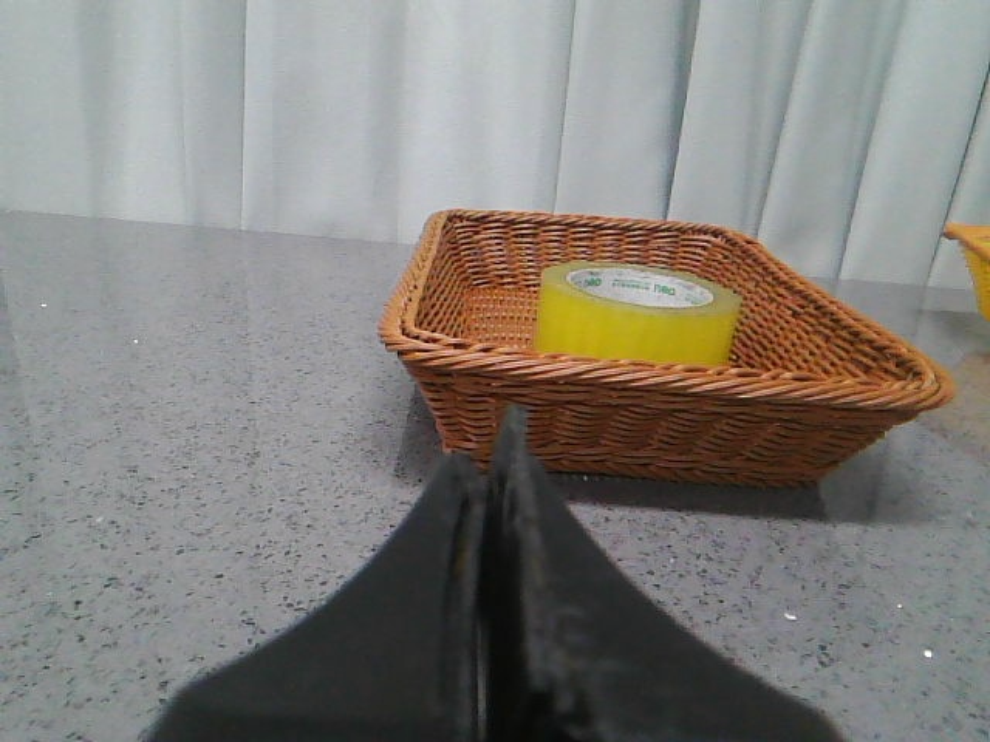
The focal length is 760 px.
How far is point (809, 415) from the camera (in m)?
0.306
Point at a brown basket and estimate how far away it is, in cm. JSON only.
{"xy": [820, 379], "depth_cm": 30.2}
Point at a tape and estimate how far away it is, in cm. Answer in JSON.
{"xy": [604, 309], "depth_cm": 38.2}
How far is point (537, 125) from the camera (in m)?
0.743
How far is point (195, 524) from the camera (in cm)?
29.0
